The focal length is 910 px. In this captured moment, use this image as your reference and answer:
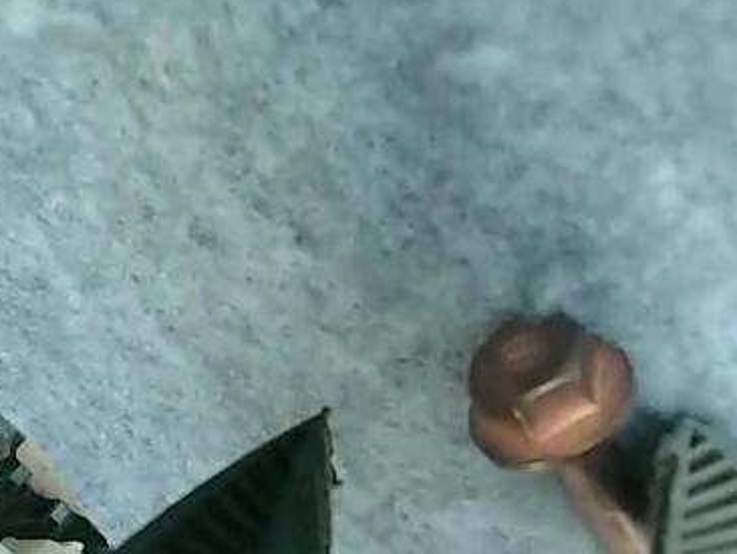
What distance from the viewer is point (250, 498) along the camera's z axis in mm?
113

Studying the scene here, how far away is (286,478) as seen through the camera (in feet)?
0.383

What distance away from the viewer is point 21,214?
14.2 cm

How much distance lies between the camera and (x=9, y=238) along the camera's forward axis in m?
0.150

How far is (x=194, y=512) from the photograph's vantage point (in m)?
0.108

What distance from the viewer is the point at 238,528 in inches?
4.25

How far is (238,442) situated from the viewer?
15.8 centimetres

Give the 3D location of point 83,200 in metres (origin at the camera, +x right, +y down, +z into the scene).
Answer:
(-0.041, -0.011, 0.131)

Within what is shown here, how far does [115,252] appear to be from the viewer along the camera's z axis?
13.6 centimetres

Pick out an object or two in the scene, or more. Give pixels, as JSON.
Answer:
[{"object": "copper bolt", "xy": [552, 393]}]
